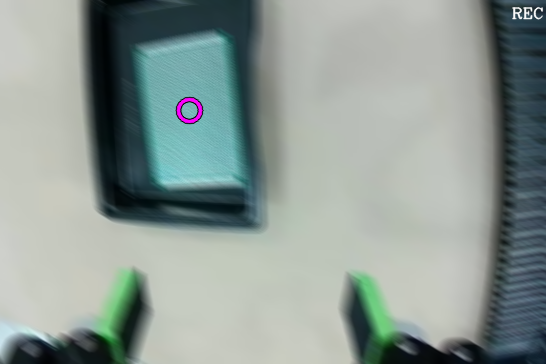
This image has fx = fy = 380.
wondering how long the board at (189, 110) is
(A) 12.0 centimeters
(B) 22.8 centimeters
A

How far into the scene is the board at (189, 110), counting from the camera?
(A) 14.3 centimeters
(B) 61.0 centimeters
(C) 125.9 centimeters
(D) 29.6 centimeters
D

